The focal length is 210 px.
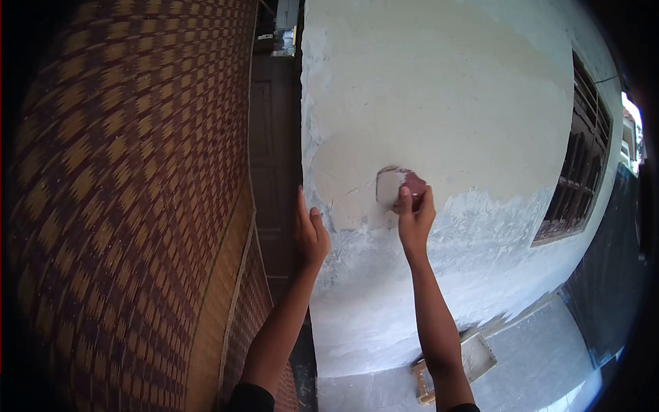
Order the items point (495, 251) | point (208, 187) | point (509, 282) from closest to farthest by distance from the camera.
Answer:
point (208, 187) < point (495, 251) < point (509, 282)

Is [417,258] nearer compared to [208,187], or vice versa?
[208,187]

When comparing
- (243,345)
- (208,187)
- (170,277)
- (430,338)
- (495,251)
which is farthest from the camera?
(495,251)

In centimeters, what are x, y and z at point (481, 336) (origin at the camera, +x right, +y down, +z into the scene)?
(92.8, 76.5, 85.9)

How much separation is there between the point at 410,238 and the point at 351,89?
0.277 m

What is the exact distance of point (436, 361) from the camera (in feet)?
0.932

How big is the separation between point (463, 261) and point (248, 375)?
2.182 feet

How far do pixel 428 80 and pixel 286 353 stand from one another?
0.567 metres

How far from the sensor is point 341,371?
1103 mm

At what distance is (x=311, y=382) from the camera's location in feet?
3.762

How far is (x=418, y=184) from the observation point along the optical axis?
1.180 feet

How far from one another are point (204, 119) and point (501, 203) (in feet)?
2.305

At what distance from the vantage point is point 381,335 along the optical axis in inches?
31.32

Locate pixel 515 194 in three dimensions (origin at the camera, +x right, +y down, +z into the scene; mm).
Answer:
(554, -49, 444)

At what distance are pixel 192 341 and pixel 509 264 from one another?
40.81 inches

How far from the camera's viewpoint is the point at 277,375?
0.285m

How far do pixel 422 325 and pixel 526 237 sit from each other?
25.89 inches

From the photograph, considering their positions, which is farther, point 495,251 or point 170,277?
point 495,251

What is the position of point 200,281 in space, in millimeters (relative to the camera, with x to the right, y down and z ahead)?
(-179, 98, 241)

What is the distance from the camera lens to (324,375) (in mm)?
1133

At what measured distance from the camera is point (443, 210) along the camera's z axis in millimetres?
454

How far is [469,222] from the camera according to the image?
48.0cm

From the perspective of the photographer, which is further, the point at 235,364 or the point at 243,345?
the point at 243,345
